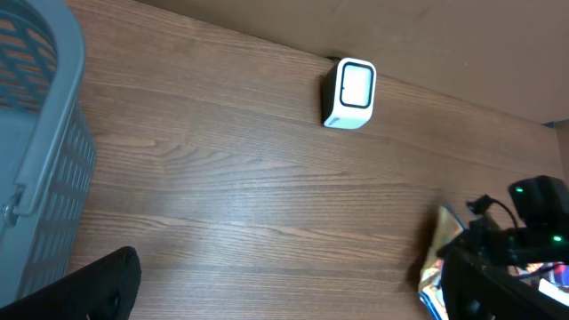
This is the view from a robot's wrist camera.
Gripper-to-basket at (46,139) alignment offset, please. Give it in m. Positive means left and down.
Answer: [0.162, 0.000]
